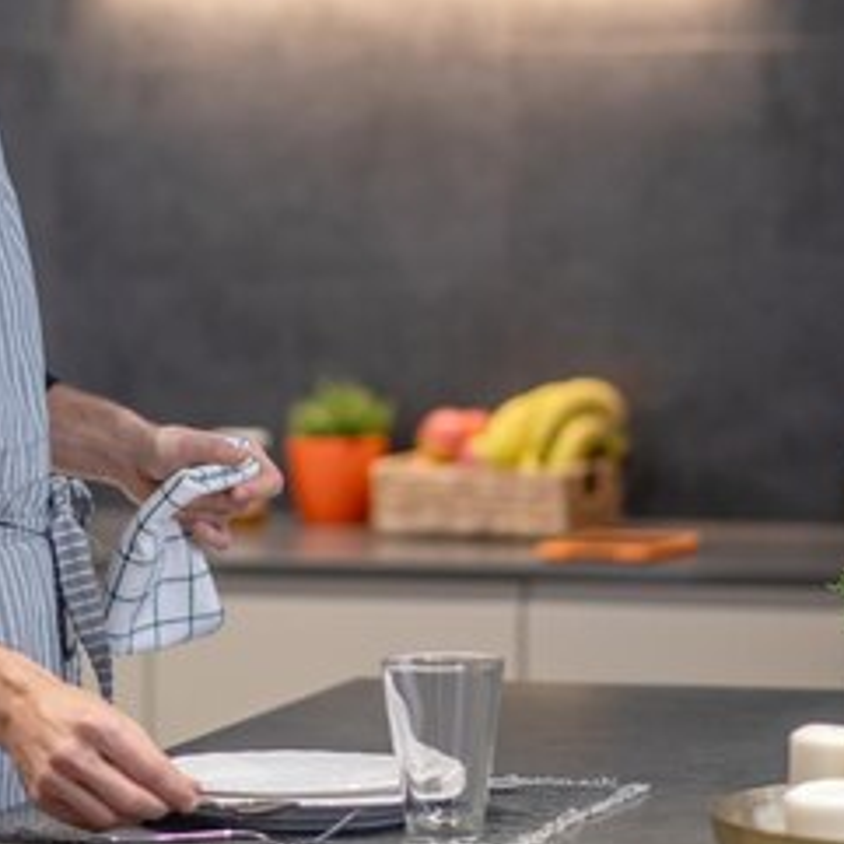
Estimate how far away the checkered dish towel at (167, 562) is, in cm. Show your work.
Opposite edges: (196, 465), (151, 652)
Real size: about 13.6 cm
Size in pixels = sqrt((196 - 151)^2 + (652 - 465)^2) = 192 px
Focal length: about 3560 px
Depth = focal length * real size / size in pixels = 3560 * 13.6 / 192 = 252.2 cm
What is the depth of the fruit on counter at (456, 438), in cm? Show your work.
Opposite edges: (417, 429), (484, 428)
Real size: about 8.7 cm
Size in pixels = sqrt((484 - 417)^2 + (429 - 428)^2) = 67 px
Depth = focal length * real size / size in pixels = 3560 * 8.7 / 67 = 462.3 cm
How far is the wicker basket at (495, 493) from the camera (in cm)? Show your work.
Opposite edges: (370, 495), (622, 502)
Real size: about 32.0 cm
Size in pixels = sqrt((622 - 370)^2 + (502 - 495)^2) = 252 px
Depth = focal length * real size / size in pixels = 3560 * 32.0 / 252 = 452.1 cm
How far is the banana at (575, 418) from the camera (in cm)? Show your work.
Opposite edges: (575, 377), (574, 469)
Real size: about 11.9 cm
Size in pixels = sqrt((575 - 574)^2 + (469 - 377)^2) = 92 px
Depth = focal length * real size / size in pixels = 3560 * 11.9 / 92 = 460.5 cm
